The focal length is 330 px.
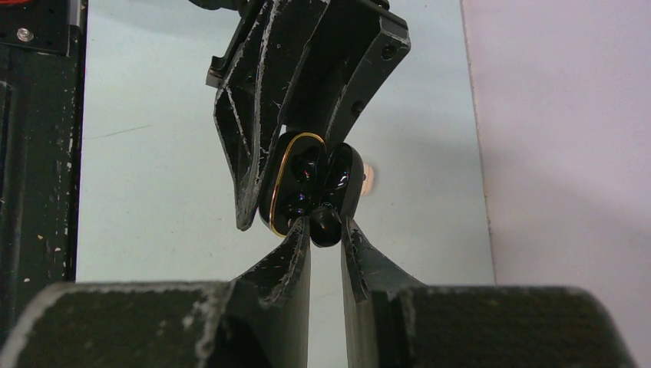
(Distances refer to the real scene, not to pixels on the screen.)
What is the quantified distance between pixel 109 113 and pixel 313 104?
351 millimetres

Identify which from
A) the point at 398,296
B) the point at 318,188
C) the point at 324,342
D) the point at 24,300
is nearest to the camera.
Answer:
the point at 398,296

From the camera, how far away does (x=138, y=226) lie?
1.326 feet

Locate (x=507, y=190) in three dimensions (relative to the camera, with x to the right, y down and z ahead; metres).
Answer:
(0.368, 0.010, 0.676)

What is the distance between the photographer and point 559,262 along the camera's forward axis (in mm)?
588

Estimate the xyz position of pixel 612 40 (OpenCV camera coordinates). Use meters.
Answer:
(0.455, -0.233, 0.523)

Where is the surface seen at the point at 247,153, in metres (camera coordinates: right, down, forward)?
(-0.044, -0.017, 0.180)

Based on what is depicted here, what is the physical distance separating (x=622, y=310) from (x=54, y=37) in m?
0.87

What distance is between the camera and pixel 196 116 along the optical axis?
1.495 feet

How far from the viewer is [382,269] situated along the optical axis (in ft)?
0.28

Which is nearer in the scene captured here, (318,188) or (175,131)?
(318,188)

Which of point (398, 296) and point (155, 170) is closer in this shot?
point (398, 296)

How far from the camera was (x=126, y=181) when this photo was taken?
0.41 m

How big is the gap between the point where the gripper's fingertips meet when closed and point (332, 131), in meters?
0.05

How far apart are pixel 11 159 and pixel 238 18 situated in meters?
0.34

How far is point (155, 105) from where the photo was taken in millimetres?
433

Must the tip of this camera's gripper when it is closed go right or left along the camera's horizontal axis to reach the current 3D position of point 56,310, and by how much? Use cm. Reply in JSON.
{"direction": "left", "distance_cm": 2.7}

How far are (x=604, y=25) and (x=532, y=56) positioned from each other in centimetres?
11.5

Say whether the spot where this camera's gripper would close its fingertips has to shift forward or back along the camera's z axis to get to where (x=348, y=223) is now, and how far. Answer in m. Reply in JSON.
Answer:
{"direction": "back", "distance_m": 0.018}

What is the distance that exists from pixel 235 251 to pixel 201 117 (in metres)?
0.19

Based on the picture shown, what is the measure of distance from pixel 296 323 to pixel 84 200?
42.6 cm

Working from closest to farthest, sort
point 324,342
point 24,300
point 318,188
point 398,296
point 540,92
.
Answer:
point 398,296
point 318,188
point 24,300
point 324,342
point 540,92

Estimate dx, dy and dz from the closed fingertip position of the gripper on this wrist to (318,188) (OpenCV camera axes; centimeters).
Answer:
(-0.4, -1.6, 1.8)

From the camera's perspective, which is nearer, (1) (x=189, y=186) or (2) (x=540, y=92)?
(1) (x=189, y=186)

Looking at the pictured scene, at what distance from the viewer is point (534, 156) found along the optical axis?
2.060ft

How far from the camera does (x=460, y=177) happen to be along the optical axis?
2.228 feet

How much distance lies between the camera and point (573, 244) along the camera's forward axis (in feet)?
1.86
